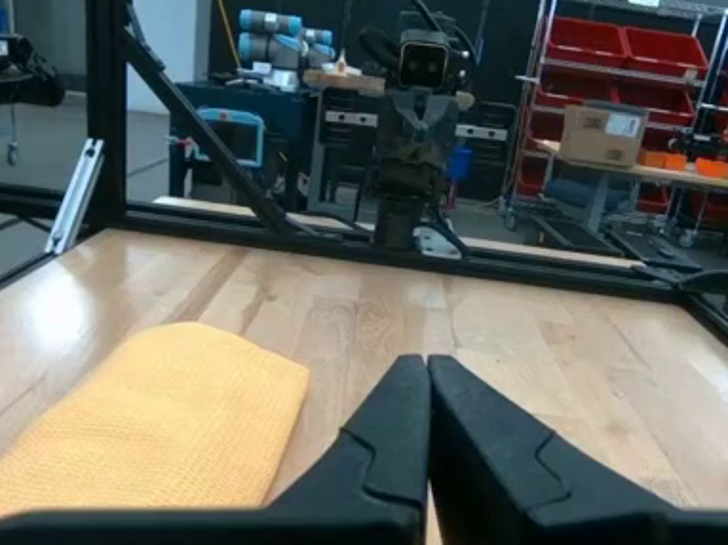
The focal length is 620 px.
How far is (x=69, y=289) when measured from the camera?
0.567m

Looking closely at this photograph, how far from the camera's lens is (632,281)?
0.757 m

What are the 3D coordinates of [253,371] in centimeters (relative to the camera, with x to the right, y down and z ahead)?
(-7.5, 6.7, 41.8)

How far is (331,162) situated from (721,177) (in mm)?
1720

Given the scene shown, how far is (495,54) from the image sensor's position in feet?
12.135

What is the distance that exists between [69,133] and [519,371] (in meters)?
4.047

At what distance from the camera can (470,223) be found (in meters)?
3.510

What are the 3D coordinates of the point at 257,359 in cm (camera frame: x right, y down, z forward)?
(-7.5, 6.1, 43.4)

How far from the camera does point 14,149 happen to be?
3.420m

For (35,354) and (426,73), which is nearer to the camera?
(35,354)

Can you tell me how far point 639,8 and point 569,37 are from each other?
1.497ft

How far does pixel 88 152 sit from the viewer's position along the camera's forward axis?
70.1cm

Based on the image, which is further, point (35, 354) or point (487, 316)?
point (487, 316)

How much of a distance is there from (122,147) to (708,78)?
148.85 inches

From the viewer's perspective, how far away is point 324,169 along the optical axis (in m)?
2.585

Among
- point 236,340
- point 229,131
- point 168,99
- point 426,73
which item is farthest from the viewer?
point 229,131

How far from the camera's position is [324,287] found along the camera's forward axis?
2.137ft

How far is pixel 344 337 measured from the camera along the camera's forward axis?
55.1 centimetres

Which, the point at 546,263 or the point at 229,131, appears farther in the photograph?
the point at 229,131

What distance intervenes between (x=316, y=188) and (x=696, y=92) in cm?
242.6

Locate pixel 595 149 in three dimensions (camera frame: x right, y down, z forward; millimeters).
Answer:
(969, -517, 2567)

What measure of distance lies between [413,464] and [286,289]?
0.572 metres

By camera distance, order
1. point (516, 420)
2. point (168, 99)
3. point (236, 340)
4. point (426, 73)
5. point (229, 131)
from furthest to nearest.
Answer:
point (229, 131) > point (168, 99) > point (426, 73) > point (236, 340) > point (516, 420)
